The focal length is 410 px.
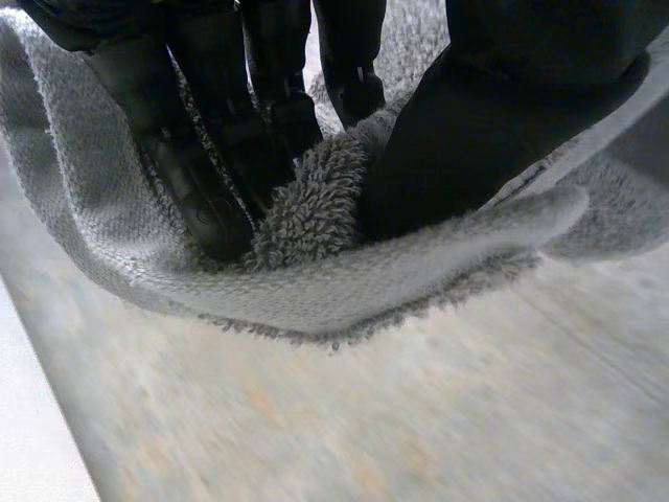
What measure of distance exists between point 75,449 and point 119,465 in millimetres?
65

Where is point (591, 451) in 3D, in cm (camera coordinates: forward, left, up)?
(44.5, -28.0, -21.5)

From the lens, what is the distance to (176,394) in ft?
1.816

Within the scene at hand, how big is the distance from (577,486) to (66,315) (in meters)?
0.732

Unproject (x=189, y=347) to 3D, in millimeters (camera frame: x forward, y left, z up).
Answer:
(583, 208, -133)

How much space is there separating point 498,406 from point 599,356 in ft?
0.453

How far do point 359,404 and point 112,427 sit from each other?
334 millimetres

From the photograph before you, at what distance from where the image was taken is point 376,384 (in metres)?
0.517

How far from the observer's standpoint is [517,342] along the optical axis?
0.512 metres

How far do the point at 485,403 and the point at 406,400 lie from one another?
93mm

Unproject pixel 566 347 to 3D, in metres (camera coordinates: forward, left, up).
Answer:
(0.500, -0.283, -0.114)

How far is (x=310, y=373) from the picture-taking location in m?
0.537

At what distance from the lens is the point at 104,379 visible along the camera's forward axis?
1.909ft

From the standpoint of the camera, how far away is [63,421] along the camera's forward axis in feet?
1.806

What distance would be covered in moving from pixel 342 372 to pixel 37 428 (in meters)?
0.393

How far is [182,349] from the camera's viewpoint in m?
0.583

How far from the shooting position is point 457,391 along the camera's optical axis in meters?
0.496

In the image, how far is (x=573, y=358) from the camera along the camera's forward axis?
492 mm

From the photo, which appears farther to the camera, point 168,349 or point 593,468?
point 168,349
